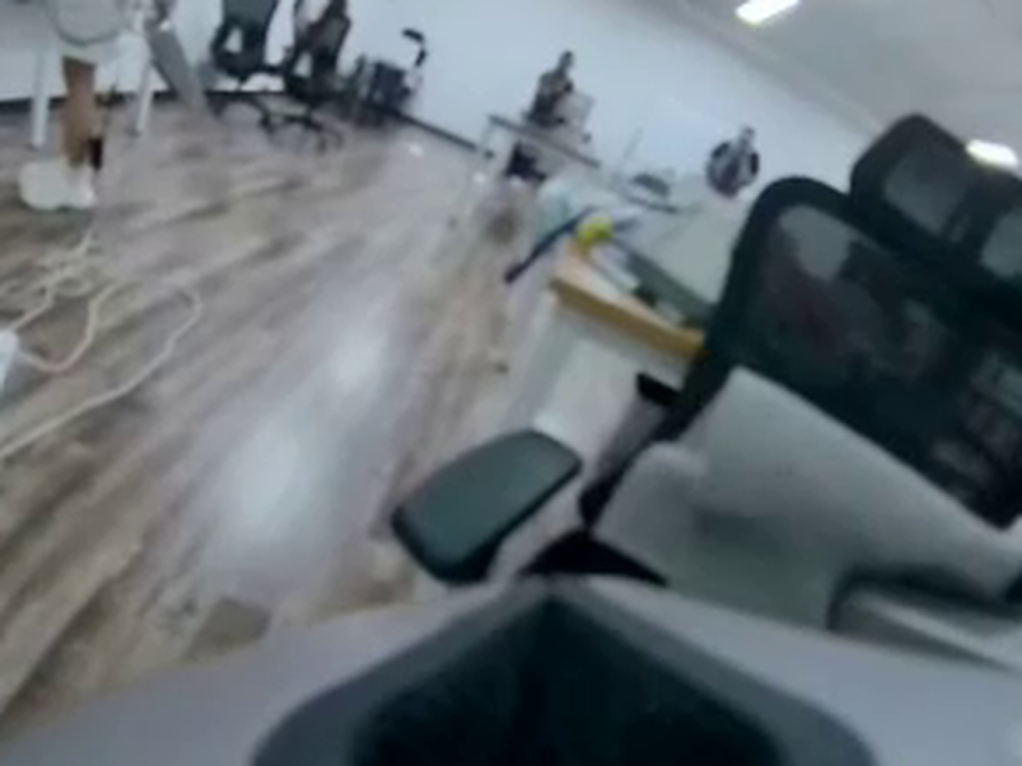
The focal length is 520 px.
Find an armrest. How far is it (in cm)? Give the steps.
Location: (488, 505)
Edge pixels: (448, 460), (517, 529)
Size in pixels = sqrt((517 - 448)^2 + (529 - 460)^2) = 98 px
True size: about 8.5 cm
Depth = focal length * true size / size in pixels = 520 * 8.5 / 98 = 45.1 cm
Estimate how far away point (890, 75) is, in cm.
501.8
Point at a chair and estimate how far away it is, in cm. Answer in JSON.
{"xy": [918, 341], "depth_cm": 55.3}
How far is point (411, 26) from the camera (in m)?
5.785
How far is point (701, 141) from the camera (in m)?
5.922
